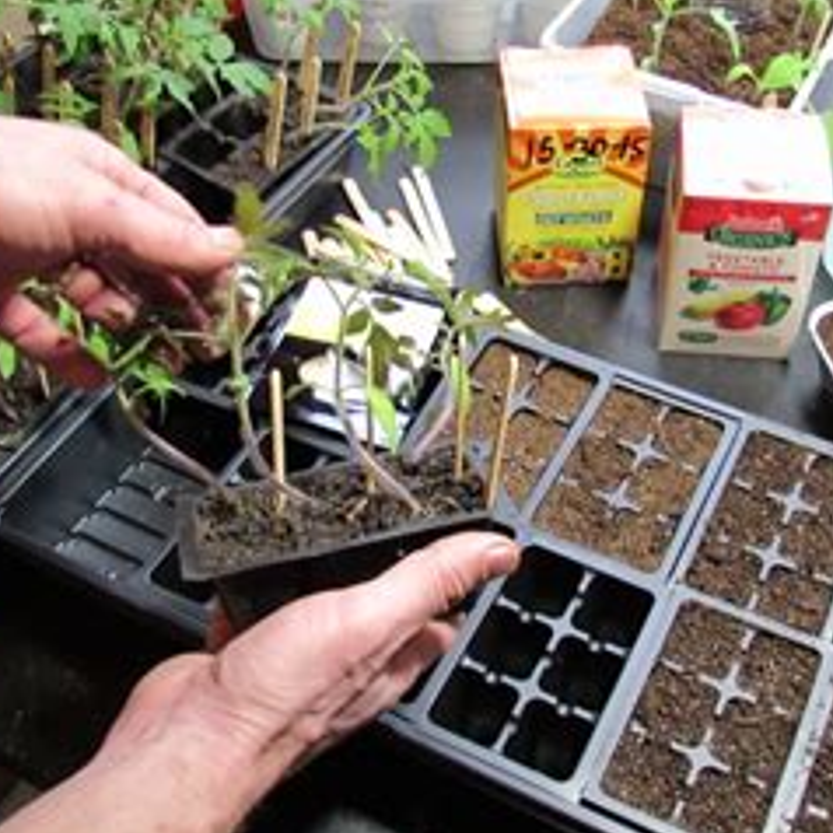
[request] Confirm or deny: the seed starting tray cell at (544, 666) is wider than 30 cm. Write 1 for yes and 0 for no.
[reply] 0
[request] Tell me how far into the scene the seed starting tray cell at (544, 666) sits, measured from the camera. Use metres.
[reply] I'd estimate 0.923 m.
